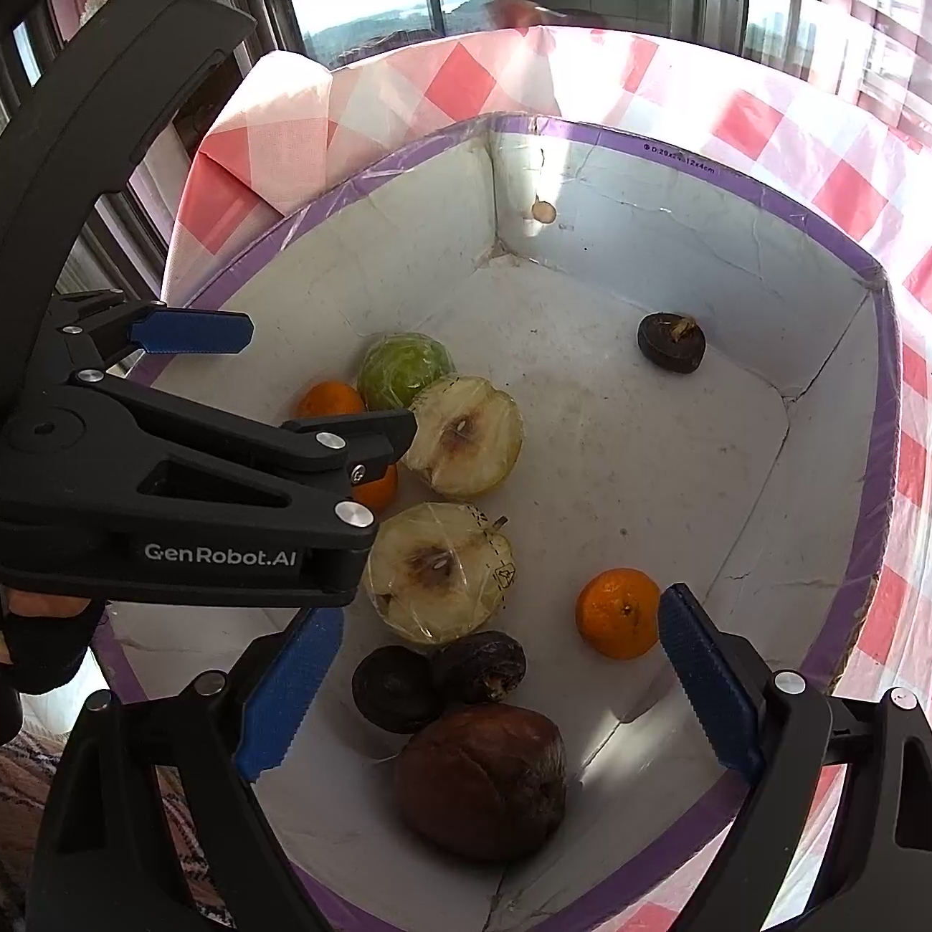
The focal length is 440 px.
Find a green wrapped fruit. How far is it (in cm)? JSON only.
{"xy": [405, 373], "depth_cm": 22.8}
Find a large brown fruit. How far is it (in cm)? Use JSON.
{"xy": [482, 778], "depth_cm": 11.9}
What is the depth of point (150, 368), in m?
0.15
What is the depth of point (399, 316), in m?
0.27
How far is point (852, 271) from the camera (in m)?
0.14
